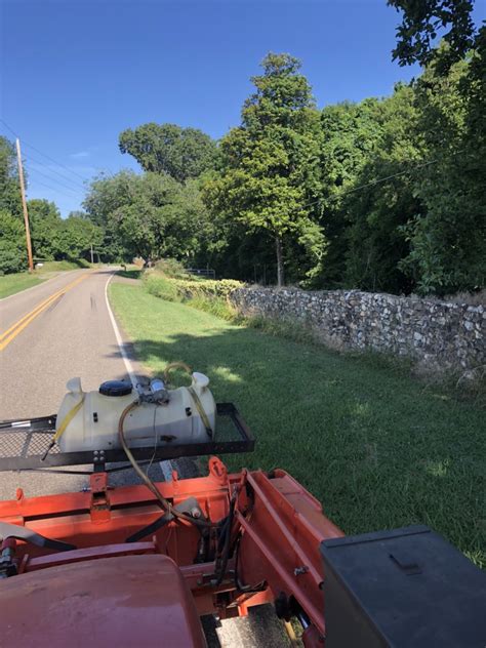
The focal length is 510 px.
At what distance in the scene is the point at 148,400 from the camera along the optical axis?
10.9ft

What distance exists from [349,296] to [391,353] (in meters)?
2.37

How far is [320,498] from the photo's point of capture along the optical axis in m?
4.27

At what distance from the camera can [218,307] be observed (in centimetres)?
2050

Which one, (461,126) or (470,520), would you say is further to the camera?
(461,126)

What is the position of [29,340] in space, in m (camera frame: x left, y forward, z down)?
(5.90, 13.98, 0.47)

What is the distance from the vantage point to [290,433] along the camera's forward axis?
5.80 metres

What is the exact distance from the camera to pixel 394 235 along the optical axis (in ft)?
78.9

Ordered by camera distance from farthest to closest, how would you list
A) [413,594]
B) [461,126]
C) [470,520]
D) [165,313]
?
[165,313]
[461,126]
[470,520]
[413,594]

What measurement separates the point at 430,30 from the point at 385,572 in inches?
291

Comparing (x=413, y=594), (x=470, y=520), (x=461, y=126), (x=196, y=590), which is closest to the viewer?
(x=413, y=594)

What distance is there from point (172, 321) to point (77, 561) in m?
15.6

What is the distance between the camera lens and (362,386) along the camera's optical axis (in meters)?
7.92

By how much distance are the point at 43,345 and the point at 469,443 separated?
36.3ft

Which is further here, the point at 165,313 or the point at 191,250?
the point at 191,250

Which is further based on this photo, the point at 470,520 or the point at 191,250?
the point at 191,250

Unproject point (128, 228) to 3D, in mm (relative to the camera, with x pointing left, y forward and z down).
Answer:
(9880, 43812, -8285)

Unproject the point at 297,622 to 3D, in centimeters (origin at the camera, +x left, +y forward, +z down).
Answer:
(-31, 288, 170)

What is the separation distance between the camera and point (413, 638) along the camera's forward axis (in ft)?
3.67

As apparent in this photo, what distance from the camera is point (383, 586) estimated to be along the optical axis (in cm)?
128

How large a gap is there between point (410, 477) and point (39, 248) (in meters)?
79.1

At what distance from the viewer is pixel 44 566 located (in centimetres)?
217

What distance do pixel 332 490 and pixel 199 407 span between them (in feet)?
5.60
